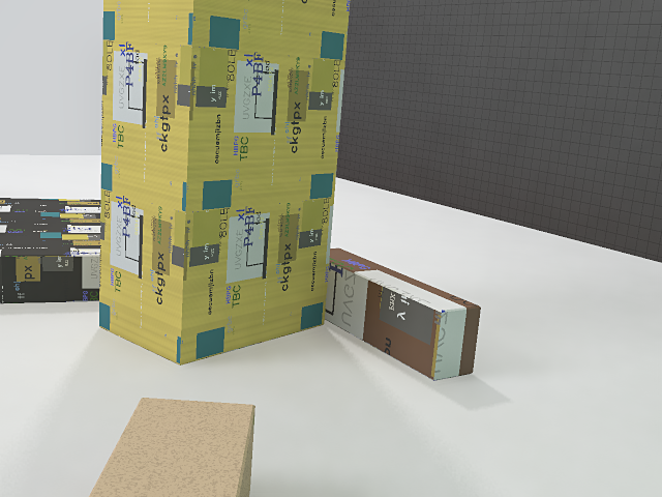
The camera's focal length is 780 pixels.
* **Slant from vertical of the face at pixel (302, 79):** 0 degrees
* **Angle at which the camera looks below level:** 13 degrees
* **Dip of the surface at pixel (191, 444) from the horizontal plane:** 0 degrees
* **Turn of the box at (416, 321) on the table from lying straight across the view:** 57 degrees
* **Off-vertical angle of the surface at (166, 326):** 0 degrees
